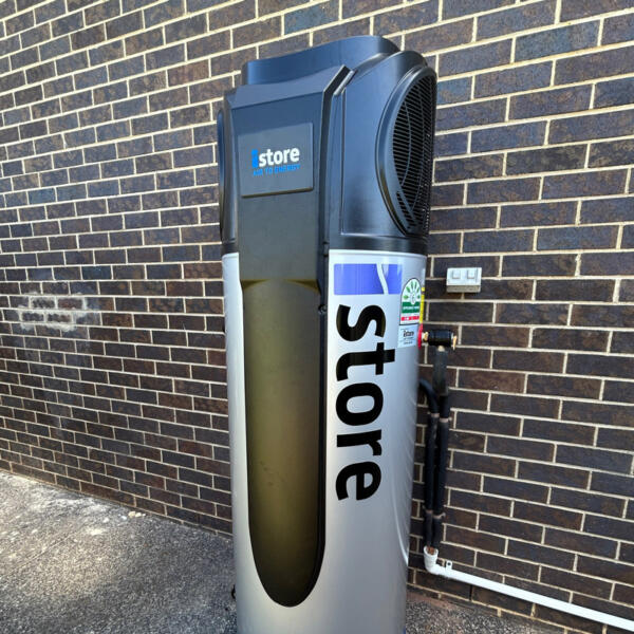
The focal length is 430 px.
Question: How far does the store logo near 360,391 lie from the point of view of this shot? I need it in m. Tell me briefly.
Answer: Maybe 1.21 m.

Question: Tell me the distance from the camera to the spot at 279,268. I need it in m. Tell me briefly.
Answer: Somewhere near 1.16 m.

Question: Could you estimate how far the green energy rating sticker near 410,302 is from the camera? I need it in m. Tell me briefly.
Answer: Somewhere near 1.26 m.

